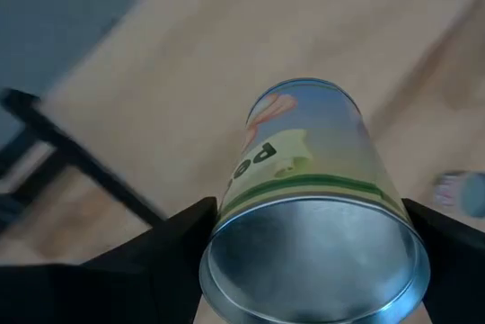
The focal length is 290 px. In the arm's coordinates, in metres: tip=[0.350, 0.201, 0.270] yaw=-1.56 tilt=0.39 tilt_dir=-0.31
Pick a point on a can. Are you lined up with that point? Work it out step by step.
Can: pixel (311, 226)
Going straight down, the gripper lands at: (312, 215)
Error right in the image ≈ -0.004 m
Error up in the image ≈ 0.000 m
Image right, in the arm's axes = (cos(yaw), sin(yaw)) = (cos(-1.56), sin(-1.56)) = (0.011, -1.000)
Image up, in the arm's axes = (-sin(yaw), cos(yaw)) = (1.000, 0.011)
Move = error right * image right + error up * image up = -0.004 * (0.011, -1.000) + 0.000 * (1.000, 0.011) = (0.000, 0.004) m
Goal = tip + move = (0.350, 0.201) + (0.000, 0.004) = (0.350, 0.205) m
Length of the move = sqrt(0.000^2 + 0.004^2) = 0.004 m
Lined up (within 0.02 m)? 0.004 < 0.02, so yes
